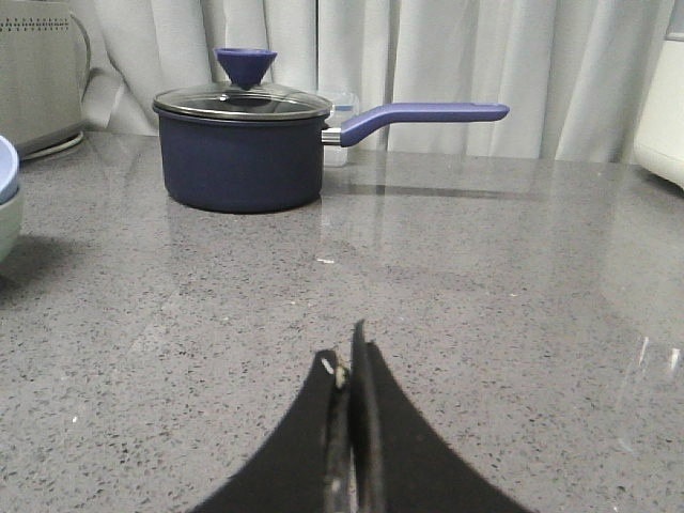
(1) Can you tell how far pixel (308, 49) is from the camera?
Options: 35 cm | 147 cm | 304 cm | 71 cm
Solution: 71 cm
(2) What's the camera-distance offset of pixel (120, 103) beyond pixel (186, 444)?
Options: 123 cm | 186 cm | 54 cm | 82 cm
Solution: 54 cm
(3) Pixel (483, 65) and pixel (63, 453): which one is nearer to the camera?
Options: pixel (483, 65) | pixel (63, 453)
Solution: pixel (63, 453)
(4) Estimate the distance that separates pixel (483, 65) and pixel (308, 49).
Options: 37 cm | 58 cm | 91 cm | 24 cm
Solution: 24 cm
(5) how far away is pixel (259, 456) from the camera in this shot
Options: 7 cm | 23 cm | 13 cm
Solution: 7 cm
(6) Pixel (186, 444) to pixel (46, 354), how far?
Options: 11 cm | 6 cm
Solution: 11 cm
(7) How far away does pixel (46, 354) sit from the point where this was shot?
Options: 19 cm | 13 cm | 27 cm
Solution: 27 cm
